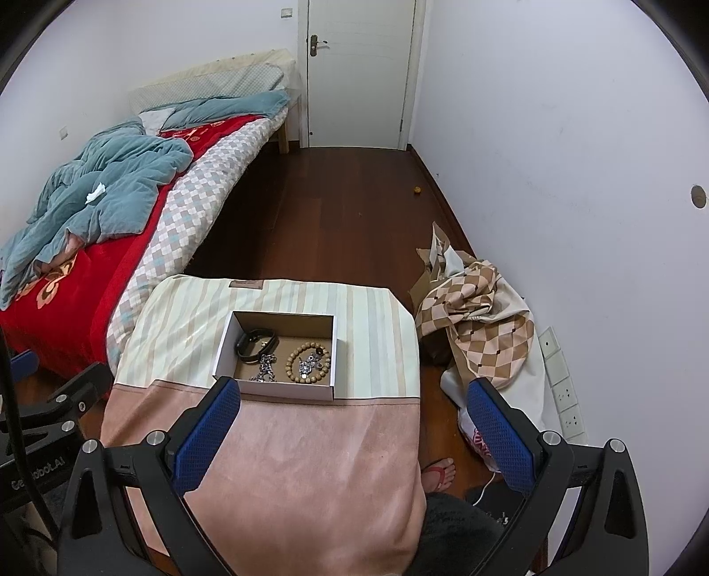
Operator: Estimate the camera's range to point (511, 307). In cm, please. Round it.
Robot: 72 cm
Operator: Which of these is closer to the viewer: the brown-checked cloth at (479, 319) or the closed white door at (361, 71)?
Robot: the brown-checked cloth
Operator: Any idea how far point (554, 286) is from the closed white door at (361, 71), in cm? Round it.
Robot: 201 cm
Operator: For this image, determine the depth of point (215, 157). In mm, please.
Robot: 915 mm
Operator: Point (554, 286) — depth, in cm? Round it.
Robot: 67 cm
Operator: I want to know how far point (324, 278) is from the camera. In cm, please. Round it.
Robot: 118 cm
